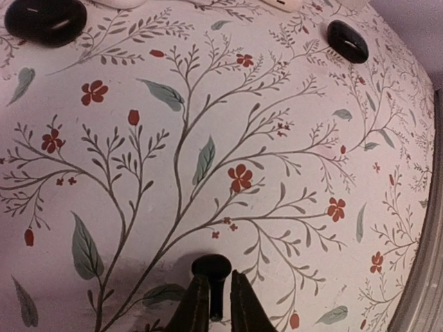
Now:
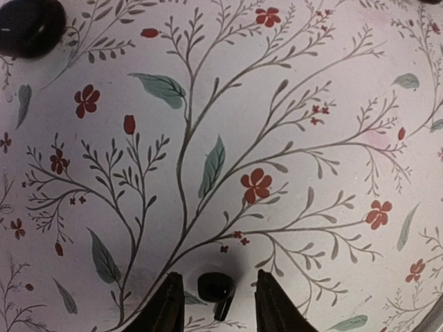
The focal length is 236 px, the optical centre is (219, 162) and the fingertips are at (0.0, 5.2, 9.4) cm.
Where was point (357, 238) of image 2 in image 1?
[323, 228]
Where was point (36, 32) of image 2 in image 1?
[61, 22]
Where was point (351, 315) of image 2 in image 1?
[333, 306]
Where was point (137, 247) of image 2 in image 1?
[127, 233]
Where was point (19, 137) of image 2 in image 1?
[9, 113]
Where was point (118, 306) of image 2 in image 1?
[94, 311]
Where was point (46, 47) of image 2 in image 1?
[61, 41]
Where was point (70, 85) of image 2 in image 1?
[78, 77]
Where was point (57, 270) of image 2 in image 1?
[20, 265]
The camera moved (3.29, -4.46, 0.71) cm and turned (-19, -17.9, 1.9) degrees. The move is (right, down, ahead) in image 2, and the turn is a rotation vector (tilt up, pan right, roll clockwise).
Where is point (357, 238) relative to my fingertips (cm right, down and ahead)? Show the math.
Same point in image 1: (323, 228)
Lens distortion: significant, but it mostly cancels in the depth
Corrected for the turn = (323, 228) rotated by (19, 17.9, -1.9) degrees = (424, 147)
Disparity in y = 147 − 238 = -91 px
Pixels from centre = 147 − 162 = -15 px
Depth = (focal length × move down − pixels from centre × move ahead) ÷ disparity = (236 × (-4.46) − (-15) × 0.71) ÷ (-91) = (-1052.56 − (-10.65)) ÷ (-91) = -1041.91 ÷ (-91) = 11.4 cm
Right of the camera ≈ 7.8 cm
Down from the camera ≈ 4.3 cm
Offset = (right, down, depth) − fingertips = (7.8, 4.3, 11.4) − (0.0, 5.2, 9.4) = (7.8, -0.9, 2.0) cm
If I closed now, would that point be between the fingertips? no
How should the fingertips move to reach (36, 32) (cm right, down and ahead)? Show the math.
Same point in image 1: (61, 22)
Lens distortion: significant, but it mostly cancels in the depth
Corrected for the turn = (61, 22) rotated by (19, 17.9, -1.9) degrees = (119, -69)
Disparity in y = -69 − 32 = -101 px
Pixels from centre = -69 − 162 = -231 px
Depth = (focal length × move down − pixels from centre × move ahead) ÷ disparity = (236 × (-4.46) − (-231) × 0.71) ÷ (-101) = (-1052.56 − (-164.01)) ÷ (-101) = -888.55 ÷ (-101) = 8.8 cm
Right of the camera ≈ -10.0 cm
Down from the camera ≈ -7.1 cm
Offset = (right, down, depth) − fingertips = (-10.0, -7.1, 8.8) − (0.0, 5.2, 9.4) = (-10.0, -12.3, -0.6) cm
If I closed now, would that point be between the fingertips? no
